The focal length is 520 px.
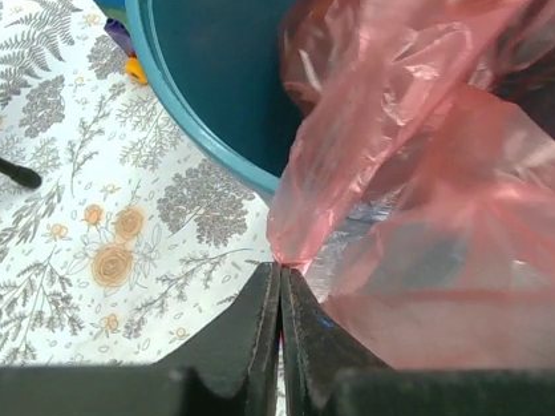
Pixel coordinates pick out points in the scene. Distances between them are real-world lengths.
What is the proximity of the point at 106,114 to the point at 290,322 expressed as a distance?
48.0 centimetres

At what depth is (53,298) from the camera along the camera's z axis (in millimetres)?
475

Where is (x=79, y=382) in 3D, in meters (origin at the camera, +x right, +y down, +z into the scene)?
(-0.013, 0.011, 0.033)

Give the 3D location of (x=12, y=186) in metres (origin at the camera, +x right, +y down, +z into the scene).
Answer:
(-0.266, -0.021, 0.524)

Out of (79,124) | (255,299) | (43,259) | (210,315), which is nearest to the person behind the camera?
(255,299)

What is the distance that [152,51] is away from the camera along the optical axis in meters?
0.204

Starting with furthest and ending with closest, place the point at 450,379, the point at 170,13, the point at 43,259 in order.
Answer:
the point at 43,259 → the point at 170,13 → the point at 450,379

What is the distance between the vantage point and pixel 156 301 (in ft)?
1.496

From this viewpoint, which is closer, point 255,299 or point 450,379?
point 450,379

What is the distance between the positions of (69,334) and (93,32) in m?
0.324

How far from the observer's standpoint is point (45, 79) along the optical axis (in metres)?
0.563

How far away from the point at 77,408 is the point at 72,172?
1.717 feet

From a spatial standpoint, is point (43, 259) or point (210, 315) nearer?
point (210, 315)

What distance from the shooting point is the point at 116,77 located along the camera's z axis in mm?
547

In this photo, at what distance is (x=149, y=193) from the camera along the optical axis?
493 millimetres

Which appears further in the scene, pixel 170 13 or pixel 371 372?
pixel 170 13

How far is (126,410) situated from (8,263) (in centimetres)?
52.6

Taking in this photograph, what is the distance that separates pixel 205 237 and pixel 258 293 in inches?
14.03

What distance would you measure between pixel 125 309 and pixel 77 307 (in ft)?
0.151

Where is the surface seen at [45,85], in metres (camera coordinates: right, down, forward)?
(-0.248, -0.131, 0.560)

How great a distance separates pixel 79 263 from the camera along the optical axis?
48.2 cm

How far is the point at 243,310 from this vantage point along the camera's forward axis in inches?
4.14

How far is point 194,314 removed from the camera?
17.53 inches
